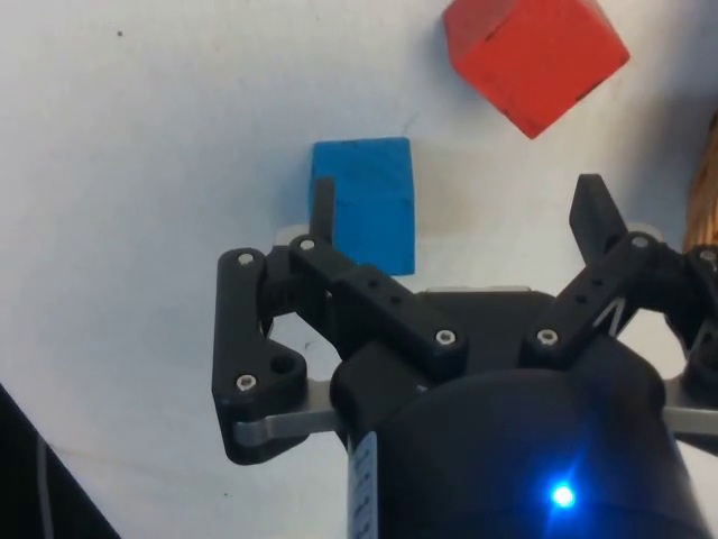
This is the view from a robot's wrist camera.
Query: Compared with the spot at pixel (222,211), is the spot at pixel (403,170) closer to the camera?
Result: yes
Query: What depth does the camera see the spot at pixel (486,270) at? Report lengths in millimeters.
Result: 406 mm
Query: What's the 3D distance the spot at pixel (107,392) to the spot at pixel (673,111)? Report lengths in millimeters.
Result: 403 mm
Query: The spot at pixel (8,486) is how far from the camera? Report lengths in millimeters.
Result: 586 mm
Query: How long would a straight line from the spot at pixel (8,486) to the spot at pixel (403,170) be? Report lengths in millimeters.
Result: 473 mm
Query: I'm trying to figure out if the spot at pixel (107,392) or the spot at pixel (673,111) is closer to the camera. Which?
Result: the spot at pixel (673,111)
Query: Is the camera more than 780 mm away from the spot at pixel (230,234)?
Result: no
